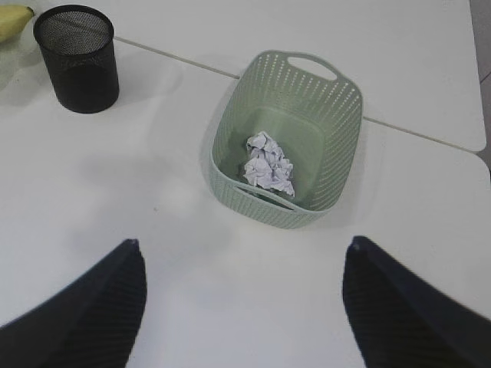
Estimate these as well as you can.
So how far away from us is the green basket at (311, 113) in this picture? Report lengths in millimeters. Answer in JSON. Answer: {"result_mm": 540}
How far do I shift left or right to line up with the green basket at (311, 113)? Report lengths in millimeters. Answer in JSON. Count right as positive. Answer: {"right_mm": 105}
